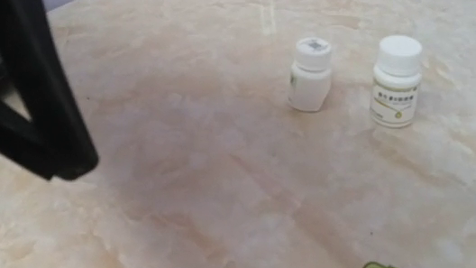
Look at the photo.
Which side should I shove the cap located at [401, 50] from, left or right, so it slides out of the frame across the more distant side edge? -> right
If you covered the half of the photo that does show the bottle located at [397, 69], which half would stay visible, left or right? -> left
